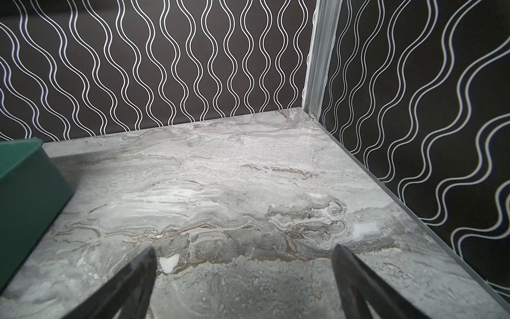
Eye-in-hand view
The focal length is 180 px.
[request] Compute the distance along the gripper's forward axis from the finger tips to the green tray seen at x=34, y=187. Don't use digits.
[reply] twelve centimetres
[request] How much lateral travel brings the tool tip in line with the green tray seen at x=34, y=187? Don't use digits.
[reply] twenty-six centimetres left
